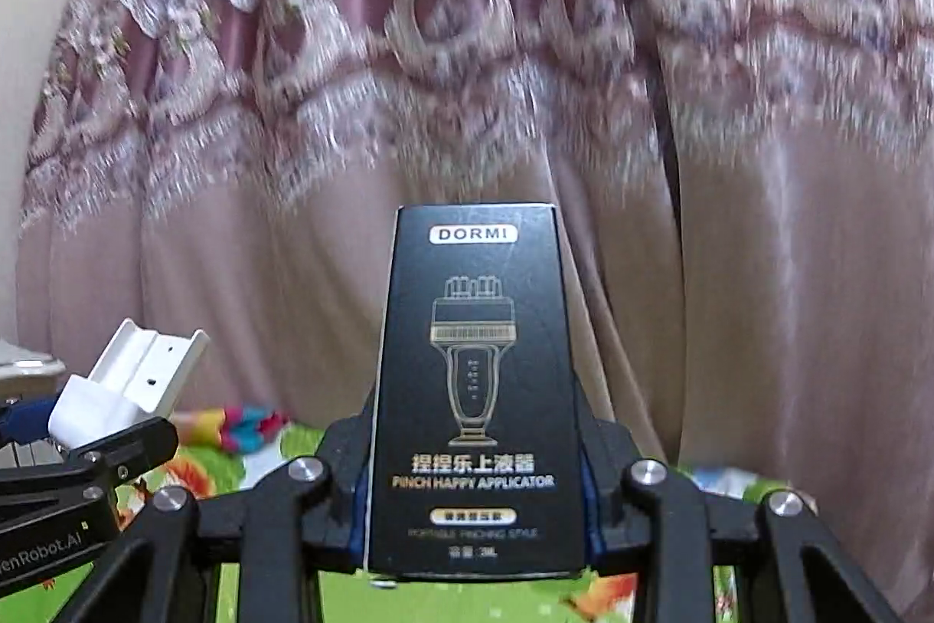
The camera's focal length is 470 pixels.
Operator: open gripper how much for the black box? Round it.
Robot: 4 centimetres
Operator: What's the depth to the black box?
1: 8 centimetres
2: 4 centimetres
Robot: 1
